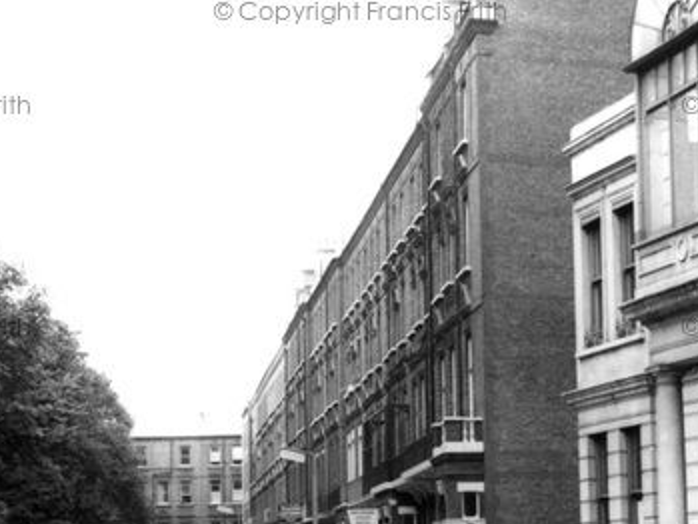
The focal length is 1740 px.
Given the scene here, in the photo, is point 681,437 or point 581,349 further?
point 581,349

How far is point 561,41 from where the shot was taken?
134ft

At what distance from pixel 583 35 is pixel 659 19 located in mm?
17129

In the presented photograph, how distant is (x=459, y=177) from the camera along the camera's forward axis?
41778mm

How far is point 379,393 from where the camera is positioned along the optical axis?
57281mm

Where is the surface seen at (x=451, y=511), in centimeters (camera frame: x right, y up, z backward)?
(236, -577, -4005)

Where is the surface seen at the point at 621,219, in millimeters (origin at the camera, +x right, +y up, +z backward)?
(4808, 758, -30712)

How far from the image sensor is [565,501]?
38.6 metres

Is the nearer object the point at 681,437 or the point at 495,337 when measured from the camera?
the point at 681,437

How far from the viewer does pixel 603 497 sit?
3196 cm

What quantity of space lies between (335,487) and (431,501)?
2452 centimetres

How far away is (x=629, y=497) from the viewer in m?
30.7

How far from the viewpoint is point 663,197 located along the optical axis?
24012 millimetres

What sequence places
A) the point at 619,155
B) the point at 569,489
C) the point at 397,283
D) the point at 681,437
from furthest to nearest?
the point at 397,283
the point at 569,489
the point at 619,155
the point at 681,437

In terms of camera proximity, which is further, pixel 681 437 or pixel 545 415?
pixel 545 415

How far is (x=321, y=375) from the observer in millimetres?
78123

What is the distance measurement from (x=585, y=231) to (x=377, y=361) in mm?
26870

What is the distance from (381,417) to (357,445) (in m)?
7.46

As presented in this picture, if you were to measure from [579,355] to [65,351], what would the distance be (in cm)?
4598

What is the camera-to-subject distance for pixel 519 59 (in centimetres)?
4024

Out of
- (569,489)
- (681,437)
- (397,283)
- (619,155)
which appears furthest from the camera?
(397,283)

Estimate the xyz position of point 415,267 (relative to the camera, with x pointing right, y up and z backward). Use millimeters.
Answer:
(1899, -147, -49957)

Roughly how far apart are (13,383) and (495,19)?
25.3 metres
